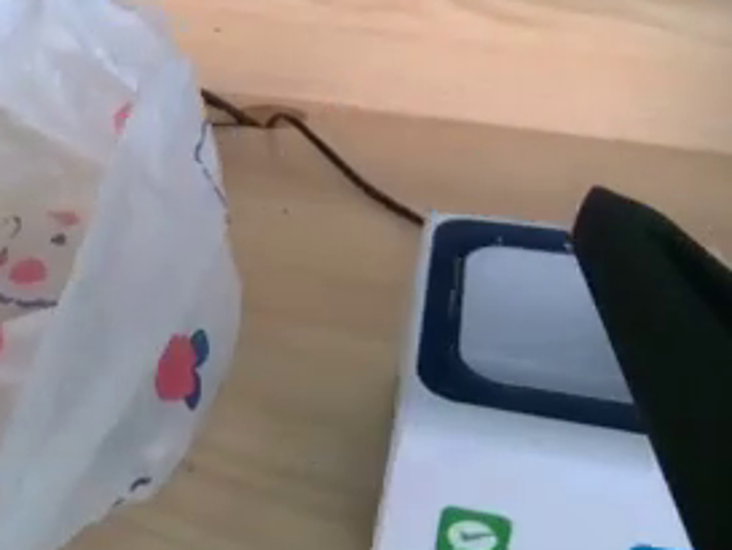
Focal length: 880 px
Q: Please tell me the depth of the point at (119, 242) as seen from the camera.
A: Approx. 24.9 centimeters
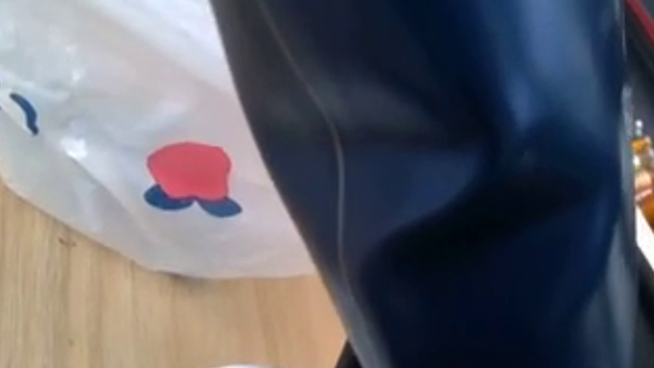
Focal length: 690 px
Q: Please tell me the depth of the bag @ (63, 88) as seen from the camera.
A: Approx. 16.7 centimeters
